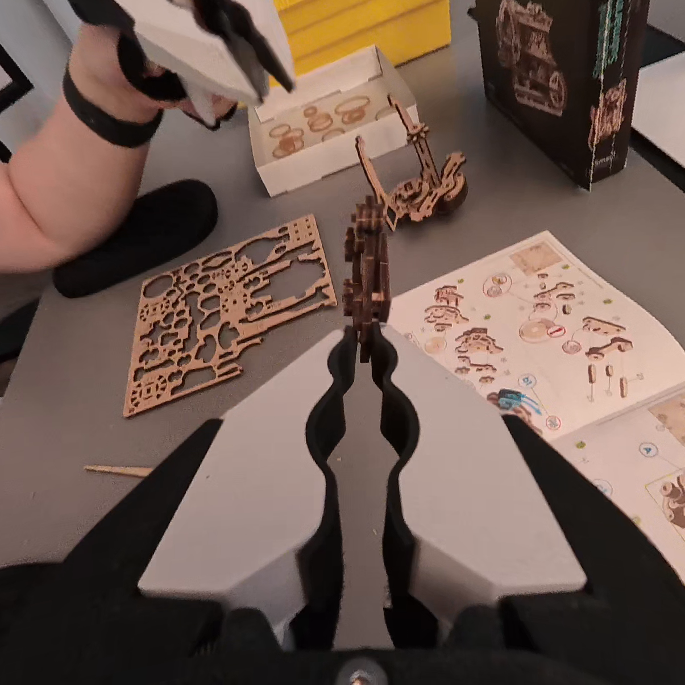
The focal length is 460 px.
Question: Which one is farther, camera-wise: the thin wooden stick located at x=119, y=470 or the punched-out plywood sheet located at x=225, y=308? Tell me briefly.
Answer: Farther: the punched-out plywood sheet

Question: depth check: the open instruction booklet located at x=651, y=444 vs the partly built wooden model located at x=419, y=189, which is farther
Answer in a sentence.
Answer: The partly built wooden model, it's more distant.

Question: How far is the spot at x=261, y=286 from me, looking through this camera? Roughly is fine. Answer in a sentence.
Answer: Its depth is about 40cm.

